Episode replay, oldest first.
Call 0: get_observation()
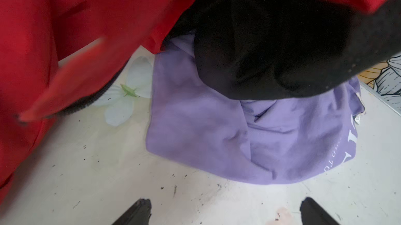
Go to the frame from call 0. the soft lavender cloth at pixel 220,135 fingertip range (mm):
124
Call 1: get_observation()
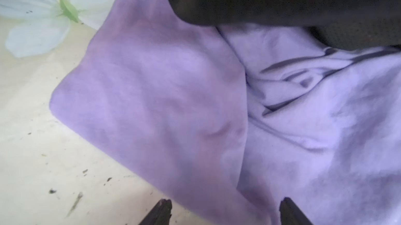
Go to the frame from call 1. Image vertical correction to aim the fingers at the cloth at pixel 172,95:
up
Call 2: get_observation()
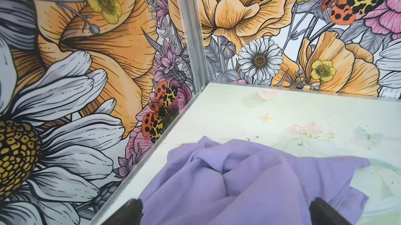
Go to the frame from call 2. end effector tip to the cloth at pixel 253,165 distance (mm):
142
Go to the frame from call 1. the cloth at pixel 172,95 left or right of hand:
left
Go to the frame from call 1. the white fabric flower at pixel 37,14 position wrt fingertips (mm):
148 left, then 89 up, then 97 forward
